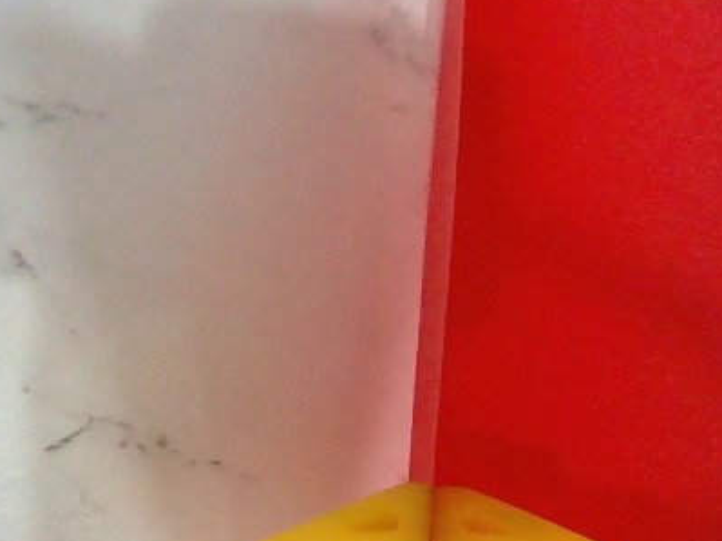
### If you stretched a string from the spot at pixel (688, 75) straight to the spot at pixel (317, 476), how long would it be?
3.2in

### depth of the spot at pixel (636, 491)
4.3in

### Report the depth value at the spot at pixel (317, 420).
4.4in

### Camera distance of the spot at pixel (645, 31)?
3.7in

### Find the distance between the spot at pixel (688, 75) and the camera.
3.6in

